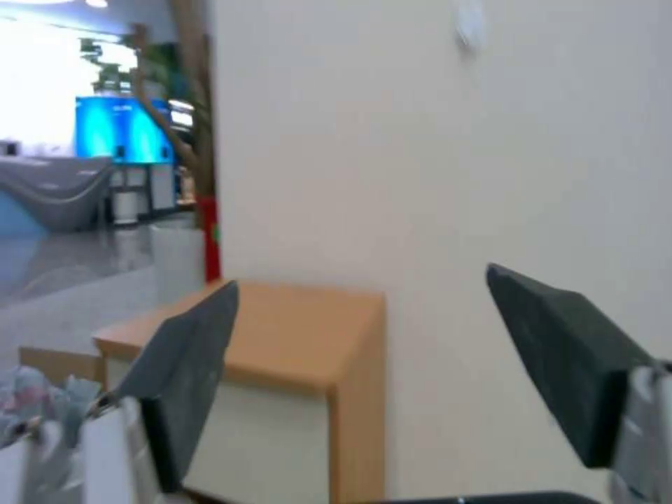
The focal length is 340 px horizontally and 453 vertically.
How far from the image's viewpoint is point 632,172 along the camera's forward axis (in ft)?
1.956

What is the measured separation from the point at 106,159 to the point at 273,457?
5.817m

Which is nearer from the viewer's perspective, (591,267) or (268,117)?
(591,267)

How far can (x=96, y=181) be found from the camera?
495.4cm

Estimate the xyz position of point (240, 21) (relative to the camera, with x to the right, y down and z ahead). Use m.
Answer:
(-0.216, -0.395, 0.766)

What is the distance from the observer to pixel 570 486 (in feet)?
2.266

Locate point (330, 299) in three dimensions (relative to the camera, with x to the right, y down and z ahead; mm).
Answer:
(-12, 69, 684)

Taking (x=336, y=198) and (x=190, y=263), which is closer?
(x=336, y=198)

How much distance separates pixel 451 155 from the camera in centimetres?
67.7

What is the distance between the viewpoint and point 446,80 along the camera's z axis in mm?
661

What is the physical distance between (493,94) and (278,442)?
23.27 inches

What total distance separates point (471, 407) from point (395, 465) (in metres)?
0.212

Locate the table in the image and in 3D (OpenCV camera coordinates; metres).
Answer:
(294, 329), at (-0.068, 0.092, 0.555)

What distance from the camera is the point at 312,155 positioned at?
0.759 metres

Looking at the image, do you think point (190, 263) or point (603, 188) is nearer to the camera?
point (603, 188)

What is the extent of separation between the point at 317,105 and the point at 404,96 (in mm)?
188

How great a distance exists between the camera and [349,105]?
72.1cm

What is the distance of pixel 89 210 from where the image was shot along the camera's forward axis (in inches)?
192.79
